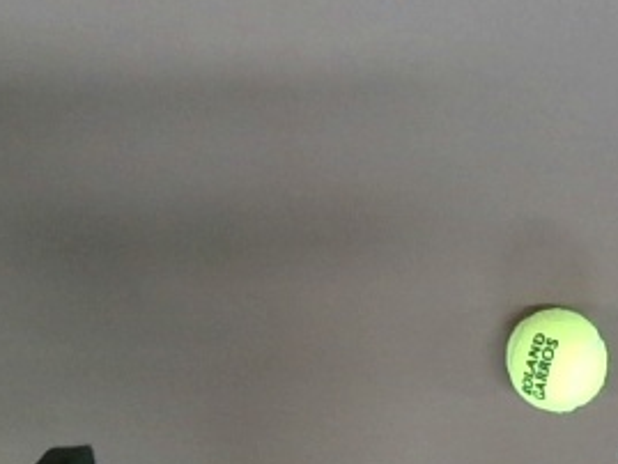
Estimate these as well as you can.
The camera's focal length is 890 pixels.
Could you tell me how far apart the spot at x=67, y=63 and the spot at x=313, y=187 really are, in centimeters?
18.9 centimeters
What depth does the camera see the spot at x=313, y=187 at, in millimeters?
629 millimeters
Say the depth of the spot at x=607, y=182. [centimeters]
59.7 centimeters
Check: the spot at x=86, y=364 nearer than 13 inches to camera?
no
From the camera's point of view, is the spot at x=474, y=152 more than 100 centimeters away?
no
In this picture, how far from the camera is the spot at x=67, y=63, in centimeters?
62.7 centimeters
